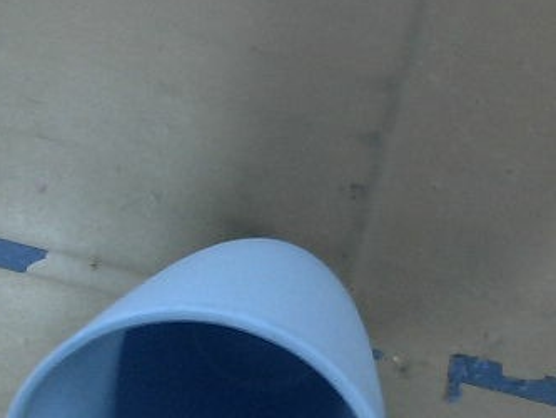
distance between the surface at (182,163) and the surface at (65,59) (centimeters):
5.3
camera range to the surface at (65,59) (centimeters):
27.1
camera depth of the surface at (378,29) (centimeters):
26.2
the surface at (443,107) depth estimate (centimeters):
26.3
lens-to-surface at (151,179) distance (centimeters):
27.3
